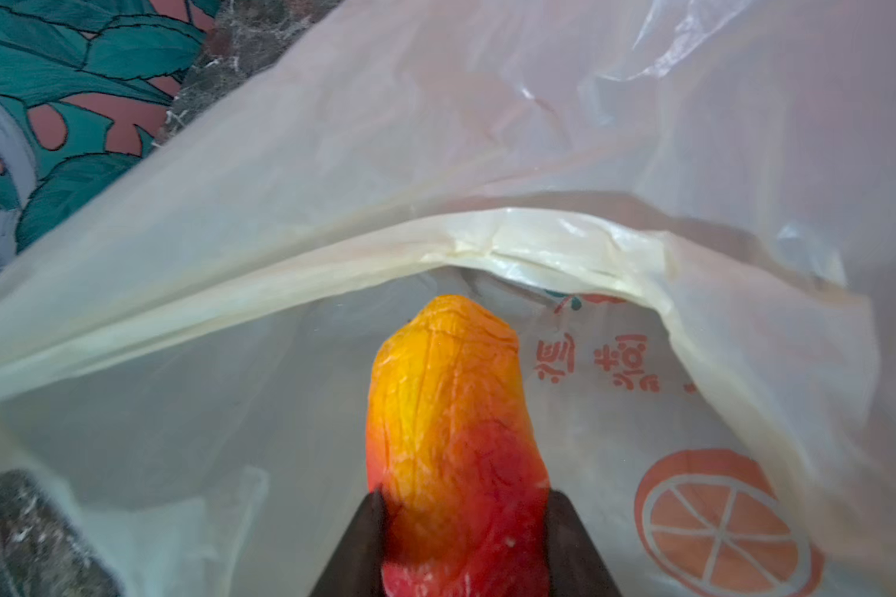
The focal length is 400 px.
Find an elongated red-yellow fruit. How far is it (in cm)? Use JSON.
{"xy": [455, 464], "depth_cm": 8.0}
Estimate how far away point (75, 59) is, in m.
0.475
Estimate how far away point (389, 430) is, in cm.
8.6
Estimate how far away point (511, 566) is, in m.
0.068
